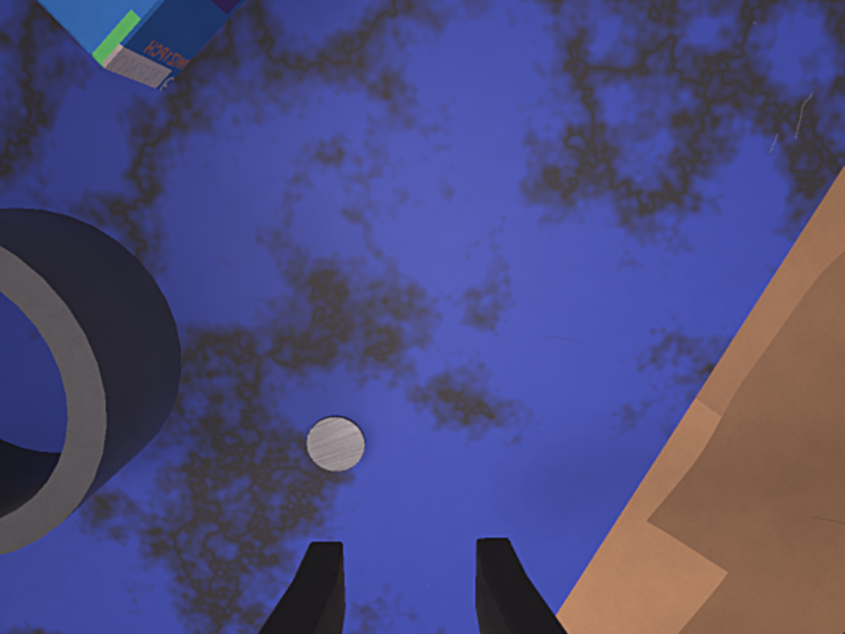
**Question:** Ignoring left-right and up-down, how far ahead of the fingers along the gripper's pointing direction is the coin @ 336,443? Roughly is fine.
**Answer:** Approx. 4 cm.

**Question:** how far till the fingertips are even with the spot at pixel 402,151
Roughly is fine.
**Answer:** Close to 5 cm.

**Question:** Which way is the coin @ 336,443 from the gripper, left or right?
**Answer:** The coin @ 336,443? left.

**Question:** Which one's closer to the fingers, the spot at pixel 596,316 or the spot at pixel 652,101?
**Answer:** the spot at pixel 596,316

